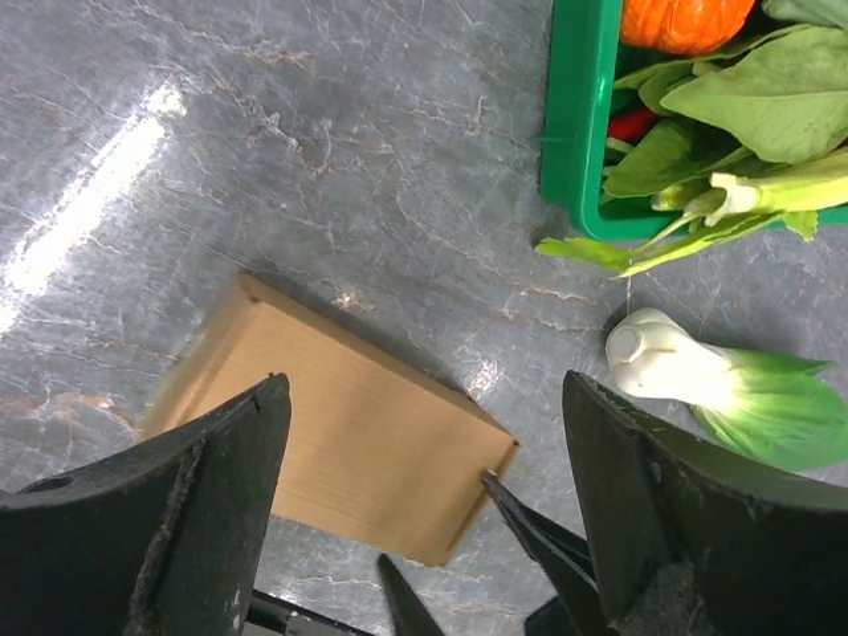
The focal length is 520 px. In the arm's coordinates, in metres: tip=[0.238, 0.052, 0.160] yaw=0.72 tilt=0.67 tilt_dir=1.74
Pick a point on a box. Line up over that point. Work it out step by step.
Box: at (390, 451)
Where the gripper would land: (320, 277)
Error right in the picture ≈ 0.020 m
Error up in the picture ≈ -0.084 m
Picture right, in the arm's axes = (cos(yaw), sin(yaw)) = (cos(0.72), sin(0.72)) = (0.752, 0.659)
Picture up, in the arm's axes = (-sin(yaw), cos(yaw)) = (-0.659, 0.752)
Move = error right × picture right + error up × picture up = 0.020 × (0.752, 0.659) + (-0.084) × (-0.659, 0.752) = (0.070, -0.050) m
Target = tip + move = (0.238, 0.052) + (0.070, -0.050) = (0.308, 0.002) m
Length of the move = √(0.070² + (-0.050)²) = 0.086 m
Lined up before the move (within 0.02 m)? 0.086 ≥ 0.02, so no
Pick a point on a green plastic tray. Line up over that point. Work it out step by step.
Green plastic tray: at (584, 66)
Where the gripper would land: (320, 277)
Error right in the picture ≈ 0.120 m
Error up in the picture ≈ 0.104 m
Picture right, in the arm's axes = (cos(yaw), sin(yaw)) = (cos(0.72), sin(0.72)) = (0.752, 0.659)
Picture up, in the arm's axes = (-sin(yaw), cos(yaw)) = (-0.659, 0.752)
Move = error right × picture right + error up × picture up = 0.120 × (0.752, 0.659) + 0.104 × (-0.659, 0.752) = (0.022, 0.157) m
Target = tip + move = (0.238, 0.052) + (0.022, 0.157) = (0.260, 0.209) m
Length of the move = √(0.022² + 0.157²) = 0.159 m
Lined up before the move (within 0.02 m)? 0.159 ≥ 0.02, so no
